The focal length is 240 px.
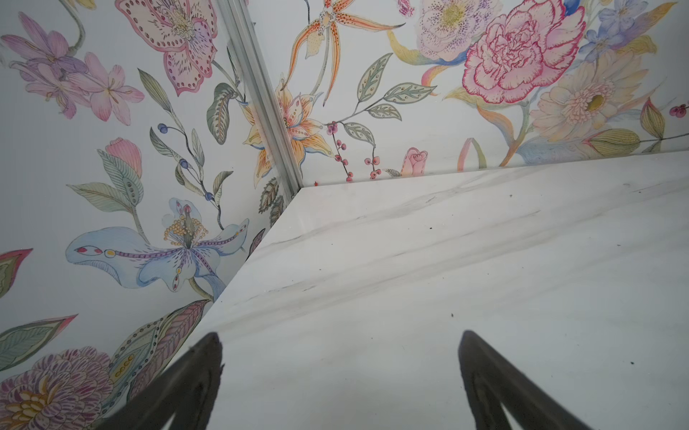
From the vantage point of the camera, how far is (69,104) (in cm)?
23.6

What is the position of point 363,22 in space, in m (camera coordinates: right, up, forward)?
(0.038, 0.291, 0.405)

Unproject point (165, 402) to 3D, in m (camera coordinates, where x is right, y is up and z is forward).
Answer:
(-0.048, -0.050, 0.066)

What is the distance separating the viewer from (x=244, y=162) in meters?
0.456

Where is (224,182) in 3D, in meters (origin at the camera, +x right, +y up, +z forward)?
(-0.197, 0.041, 0.411)

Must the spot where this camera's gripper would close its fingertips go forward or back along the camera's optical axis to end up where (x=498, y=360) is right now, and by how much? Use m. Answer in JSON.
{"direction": "back", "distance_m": 0.019}

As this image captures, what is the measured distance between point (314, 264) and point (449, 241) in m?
0.174

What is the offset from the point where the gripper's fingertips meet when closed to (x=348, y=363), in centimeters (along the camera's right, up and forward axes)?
(0.8, -7.5, 11.5)

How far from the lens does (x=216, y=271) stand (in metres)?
0.387

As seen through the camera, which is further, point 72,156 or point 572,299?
point 72,156

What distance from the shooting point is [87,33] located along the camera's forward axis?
9.88 inches

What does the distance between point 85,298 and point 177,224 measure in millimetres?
115

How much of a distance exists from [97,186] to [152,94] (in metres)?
0.127

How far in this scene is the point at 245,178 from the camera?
0.457 metres

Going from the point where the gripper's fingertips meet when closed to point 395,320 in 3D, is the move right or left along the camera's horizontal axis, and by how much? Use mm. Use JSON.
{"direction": "right", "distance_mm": 53}

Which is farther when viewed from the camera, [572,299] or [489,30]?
[489,30]

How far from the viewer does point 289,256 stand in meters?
0.350

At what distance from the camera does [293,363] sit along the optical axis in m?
0.220

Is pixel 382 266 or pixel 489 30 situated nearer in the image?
pixel 382 266

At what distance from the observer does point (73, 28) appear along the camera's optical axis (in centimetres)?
24.0

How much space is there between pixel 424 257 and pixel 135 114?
381mm

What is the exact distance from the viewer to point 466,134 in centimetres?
44.8

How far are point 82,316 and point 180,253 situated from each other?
4.30 inches

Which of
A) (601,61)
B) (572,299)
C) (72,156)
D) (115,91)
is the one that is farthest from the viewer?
(601,61)

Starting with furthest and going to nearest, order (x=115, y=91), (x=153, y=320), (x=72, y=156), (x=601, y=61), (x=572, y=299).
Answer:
(x=601, y=61), (x=153, y=320), (x=115, y=91), (x=72, y=156), (x=572, y=299)

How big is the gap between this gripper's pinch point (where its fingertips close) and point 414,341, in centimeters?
14.7

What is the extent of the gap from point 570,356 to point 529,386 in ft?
0.556
